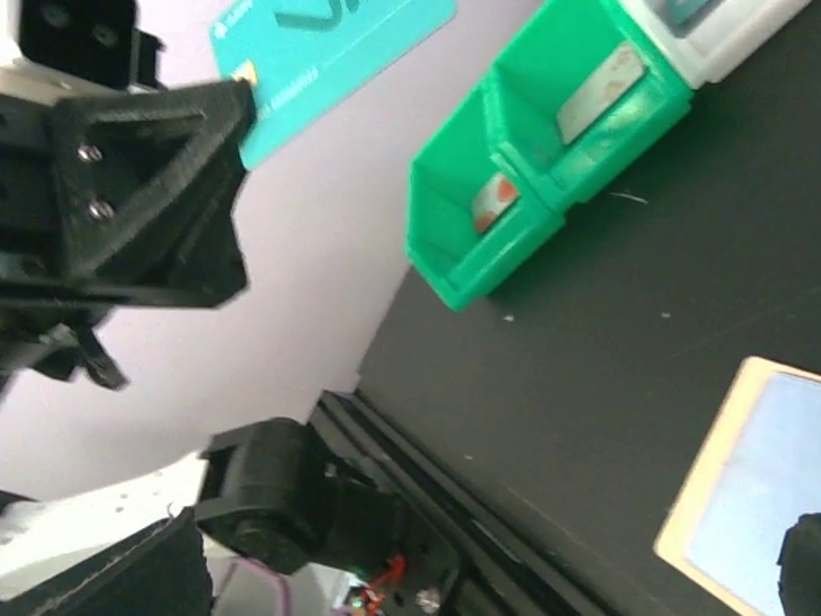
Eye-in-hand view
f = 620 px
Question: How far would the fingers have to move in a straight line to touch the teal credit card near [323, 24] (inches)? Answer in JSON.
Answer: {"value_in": 5.9}

